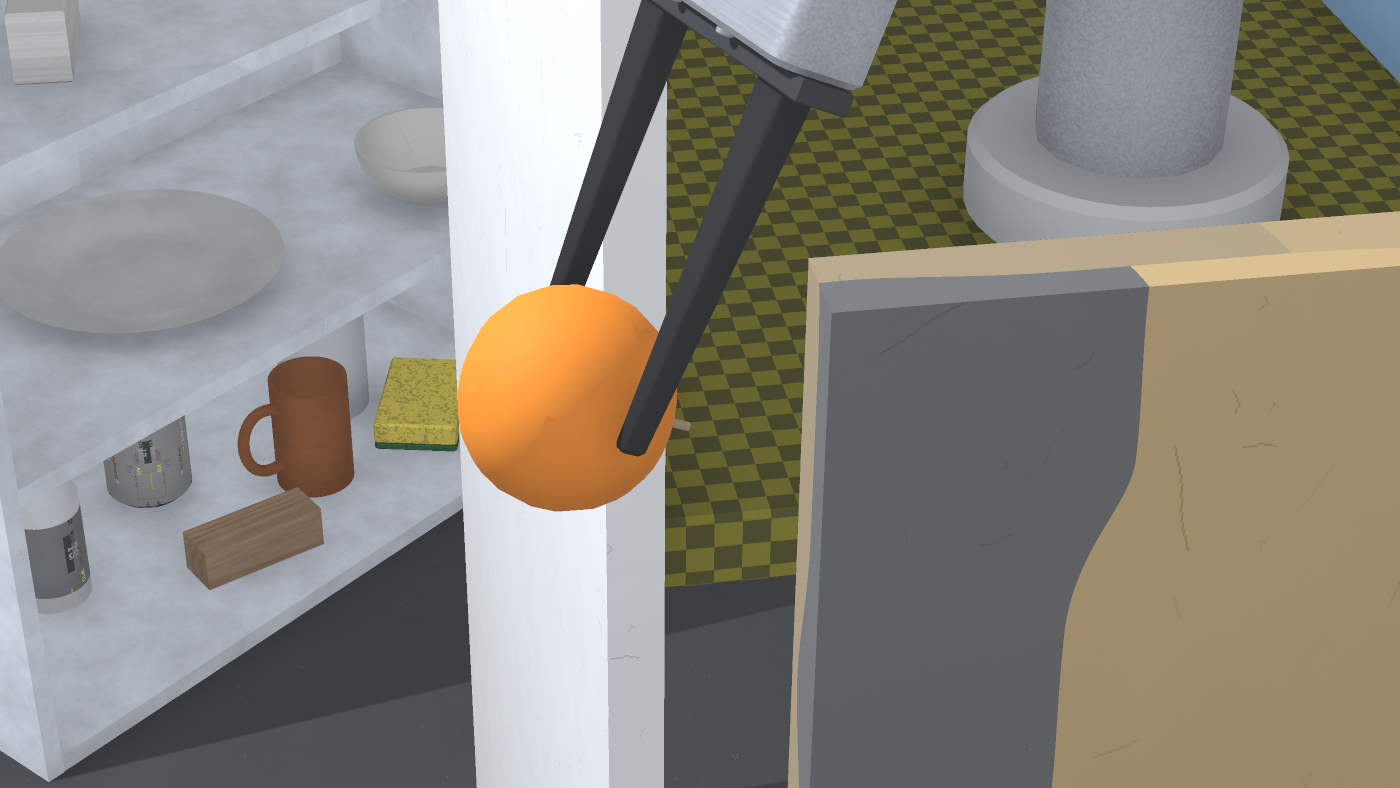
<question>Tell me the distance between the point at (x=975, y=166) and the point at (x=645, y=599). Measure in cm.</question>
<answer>26.0</answer>
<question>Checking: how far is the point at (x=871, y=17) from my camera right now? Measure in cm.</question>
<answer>60.9</answer>
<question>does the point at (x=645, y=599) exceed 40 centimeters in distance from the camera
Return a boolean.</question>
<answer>True</answer>
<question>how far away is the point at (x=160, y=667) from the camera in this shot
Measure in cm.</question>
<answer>198.2</answer>
